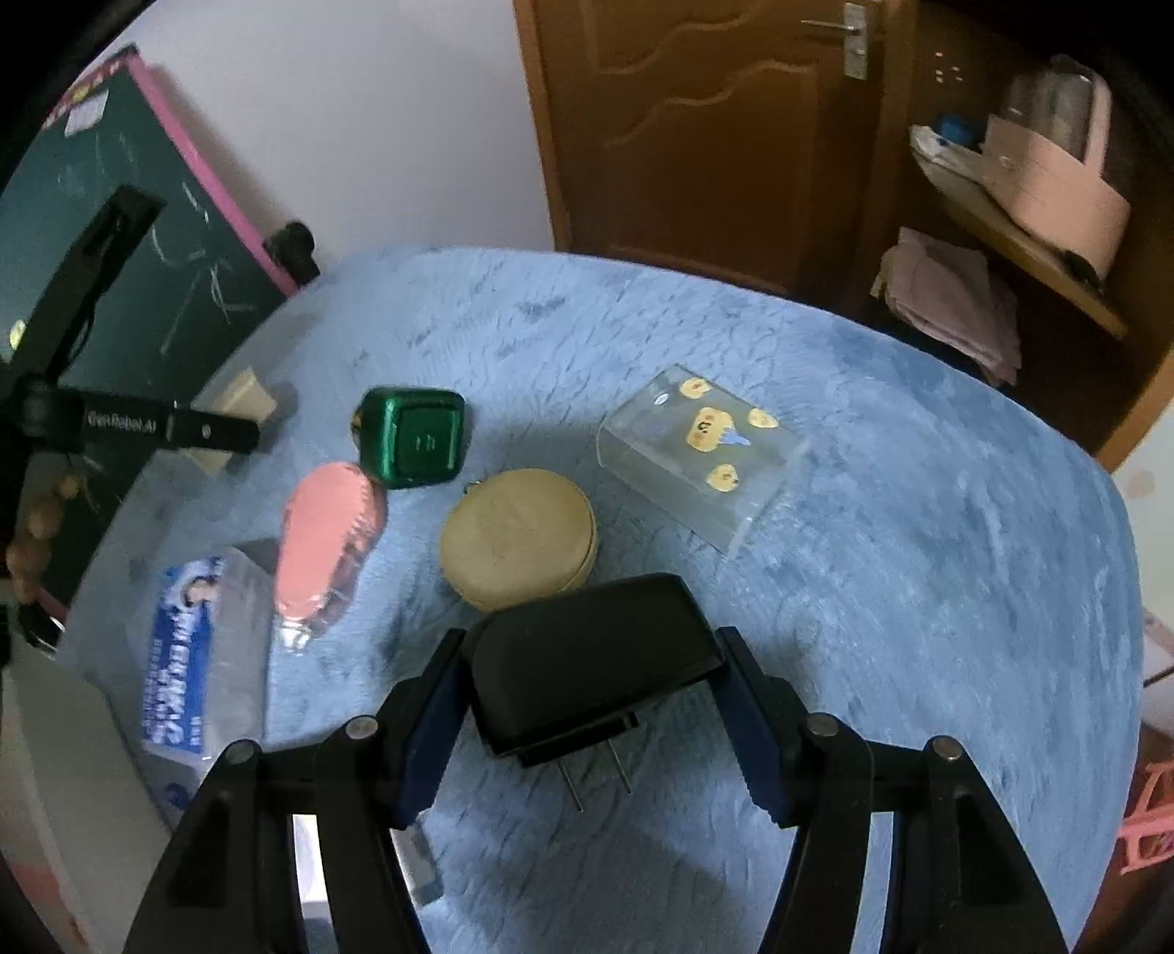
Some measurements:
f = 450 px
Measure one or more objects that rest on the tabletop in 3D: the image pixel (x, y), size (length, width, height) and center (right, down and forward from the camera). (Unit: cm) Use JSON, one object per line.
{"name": "clear plastic box", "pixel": [711, 459], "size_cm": [5.9, 4.4, 2.7], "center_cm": [3.9, -0.6, 15.4]}

